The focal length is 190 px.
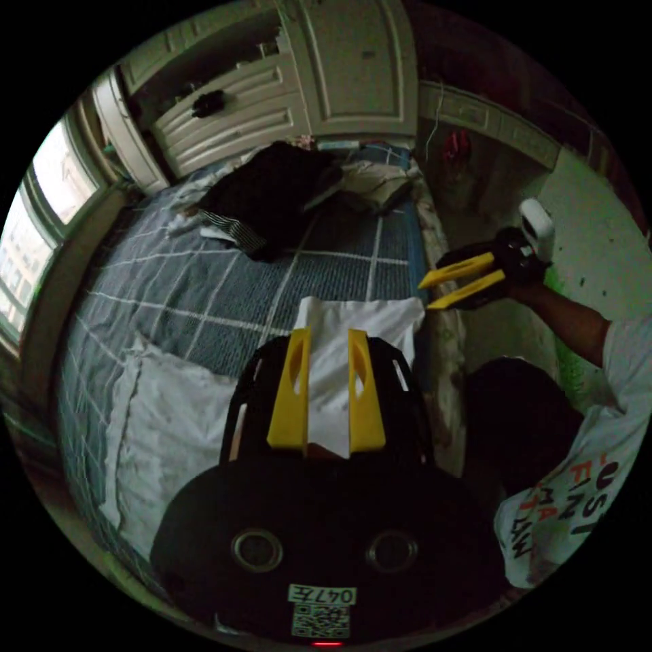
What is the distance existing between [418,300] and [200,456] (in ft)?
1.480

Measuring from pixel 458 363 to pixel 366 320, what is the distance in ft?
0.580

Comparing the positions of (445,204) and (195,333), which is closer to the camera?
(195,333)

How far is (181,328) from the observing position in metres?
0.363

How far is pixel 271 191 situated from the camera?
344 mm

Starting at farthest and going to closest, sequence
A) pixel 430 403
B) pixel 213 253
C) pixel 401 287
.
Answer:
pixel 213 253
pixel 401 287
pixel 430 403

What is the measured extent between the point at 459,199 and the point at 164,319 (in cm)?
185.1

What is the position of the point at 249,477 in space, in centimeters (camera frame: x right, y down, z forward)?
(-2.4, 4.4, 4.5)

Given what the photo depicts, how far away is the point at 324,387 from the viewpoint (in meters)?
0.275

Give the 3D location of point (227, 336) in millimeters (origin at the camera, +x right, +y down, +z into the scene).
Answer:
(-193, 8, 339)

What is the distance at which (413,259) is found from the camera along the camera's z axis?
356 mm

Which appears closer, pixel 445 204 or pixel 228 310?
pixel 228 310

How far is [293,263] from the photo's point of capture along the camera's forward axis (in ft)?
1.280

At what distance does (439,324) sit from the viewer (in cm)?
30.3

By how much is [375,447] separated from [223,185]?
2.002 ft

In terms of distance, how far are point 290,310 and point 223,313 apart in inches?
5.85

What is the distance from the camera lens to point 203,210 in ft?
1.257

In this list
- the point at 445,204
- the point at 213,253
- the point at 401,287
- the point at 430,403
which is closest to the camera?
the point at 430,403

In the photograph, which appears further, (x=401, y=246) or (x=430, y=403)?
(x=401, y=246)

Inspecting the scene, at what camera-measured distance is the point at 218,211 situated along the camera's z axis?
1.187ft

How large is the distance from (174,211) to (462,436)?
1062 mm

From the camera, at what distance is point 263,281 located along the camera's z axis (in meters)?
0.381

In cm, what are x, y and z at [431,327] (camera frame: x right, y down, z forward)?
(17.5, -0.7, 29.9)
